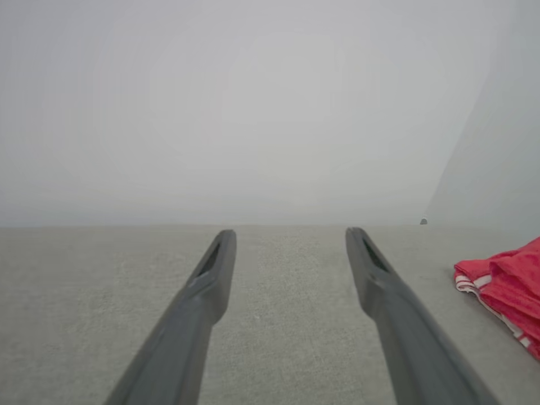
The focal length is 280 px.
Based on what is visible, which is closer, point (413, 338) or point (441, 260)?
point (413, 338)

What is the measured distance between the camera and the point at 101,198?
0.48 meters

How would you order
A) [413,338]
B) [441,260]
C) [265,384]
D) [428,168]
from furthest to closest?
[428,168] > [441,260] > [265,384] > [413,338]

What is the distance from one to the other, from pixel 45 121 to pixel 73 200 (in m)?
0.13

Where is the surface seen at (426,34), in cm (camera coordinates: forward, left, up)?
(48.0, -29.4, 31.9)

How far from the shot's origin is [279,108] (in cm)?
49.2

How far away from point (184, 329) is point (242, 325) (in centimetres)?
19.3

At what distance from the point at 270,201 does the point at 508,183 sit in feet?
2.50

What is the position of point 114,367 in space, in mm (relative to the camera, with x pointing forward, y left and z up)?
(205, 111, -118)

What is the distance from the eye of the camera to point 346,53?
473mm

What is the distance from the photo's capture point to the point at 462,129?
634 millimetres

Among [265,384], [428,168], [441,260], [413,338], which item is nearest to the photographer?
[413,338]

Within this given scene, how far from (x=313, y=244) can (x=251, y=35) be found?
1.092 feet

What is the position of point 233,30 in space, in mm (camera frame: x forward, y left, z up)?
(413, 55, 263)

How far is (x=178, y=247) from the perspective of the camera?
0.34 m

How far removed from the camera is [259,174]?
0.54 m

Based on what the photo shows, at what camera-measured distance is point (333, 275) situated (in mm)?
316

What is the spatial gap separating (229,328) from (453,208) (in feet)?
2.51

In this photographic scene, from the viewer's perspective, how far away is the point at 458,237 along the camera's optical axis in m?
0.45

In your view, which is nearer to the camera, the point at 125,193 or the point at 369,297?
the point at 369,297

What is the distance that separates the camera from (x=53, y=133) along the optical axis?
42.4cm

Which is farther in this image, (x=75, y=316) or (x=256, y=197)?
(x=256, y=197)

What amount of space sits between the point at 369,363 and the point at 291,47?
0.45 m
